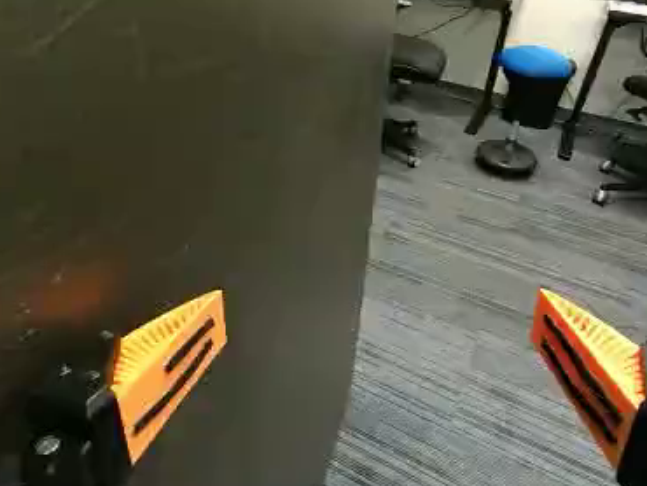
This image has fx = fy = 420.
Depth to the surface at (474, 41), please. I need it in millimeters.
2607 millimeters.
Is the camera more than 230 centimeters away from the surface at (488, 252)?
No
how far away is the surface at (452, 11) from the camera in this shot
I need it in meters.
I'd estimate 2.573 meters.
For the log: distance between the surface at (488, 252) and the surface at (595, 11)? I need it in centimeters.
~180.6 centimeters
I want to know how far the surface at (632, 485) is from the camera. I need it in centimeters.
Estimated at 11.2 centimeters.
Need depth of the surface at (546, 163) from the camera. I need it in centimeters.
Estimated at 212.8 centimeters.
